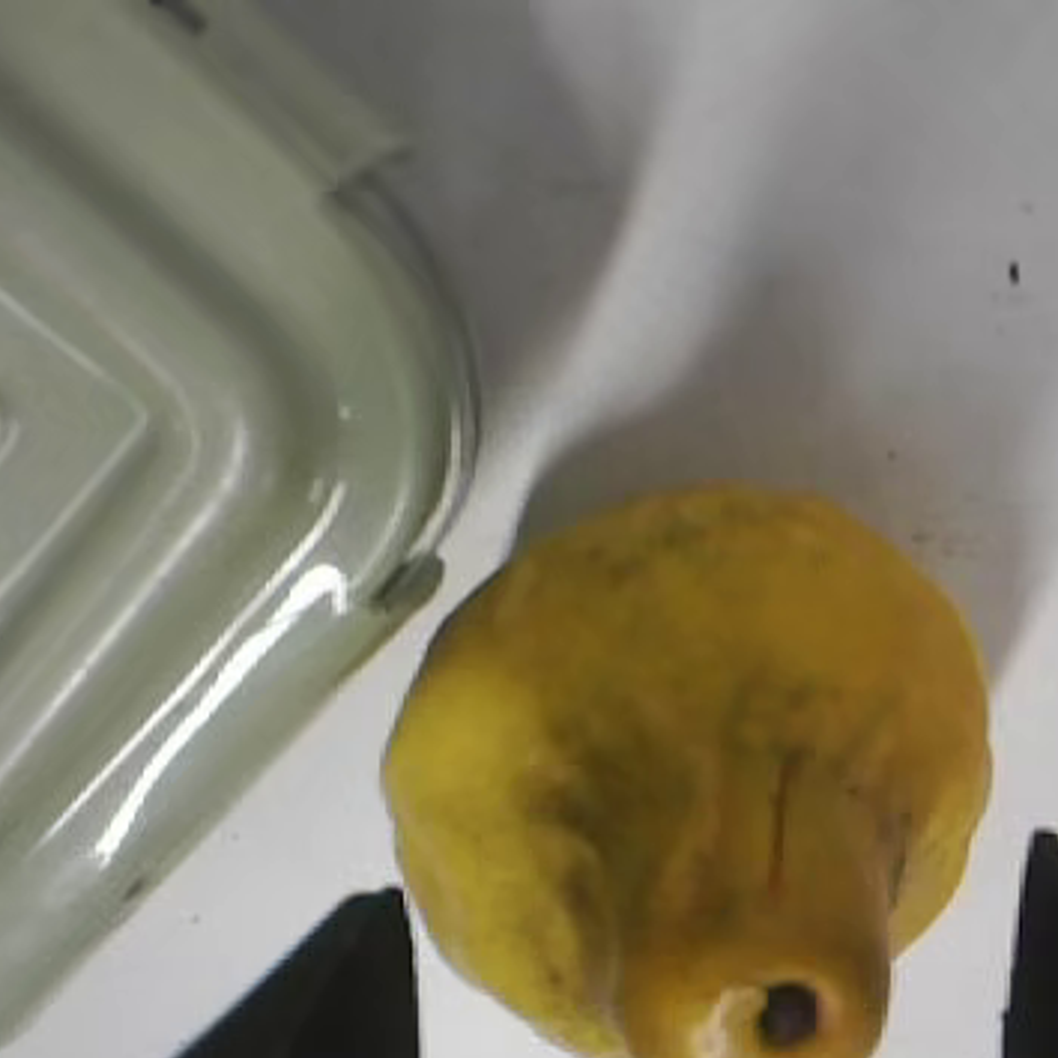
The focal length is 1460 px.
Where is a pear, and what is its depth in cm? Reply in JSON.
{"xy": [659, 781], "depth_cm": 14.3}
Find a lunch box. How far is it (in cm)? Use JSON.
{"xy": [31, 509], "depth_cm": 14.4}
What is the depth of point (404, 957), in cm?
11.3
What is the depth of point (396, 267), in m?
0.140
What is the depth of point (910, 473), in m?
0.195
